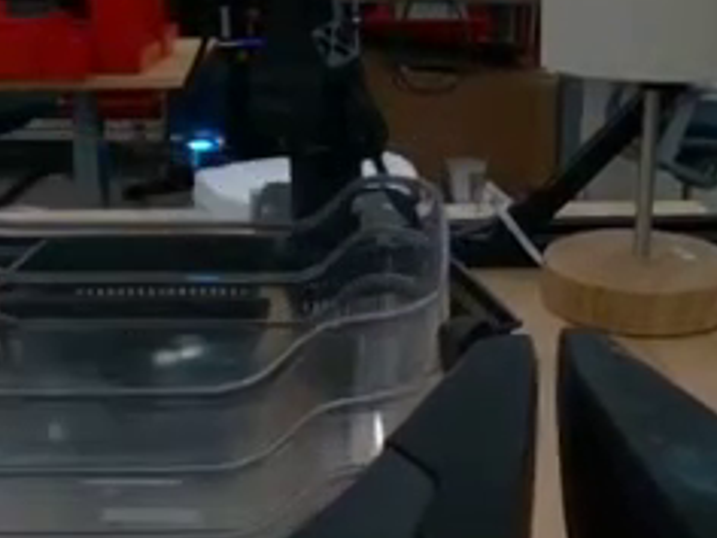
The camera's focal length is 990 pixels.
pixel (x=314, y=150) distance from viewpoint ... 692 mm
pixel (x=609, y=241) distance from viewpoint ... 760 mm
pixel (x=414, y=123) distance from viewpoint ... 2791 mm
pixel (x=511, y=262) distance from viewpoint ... 791 mm
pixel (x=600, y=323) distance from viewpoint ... 675 mm
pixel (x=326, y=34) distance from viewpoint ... 671 mm
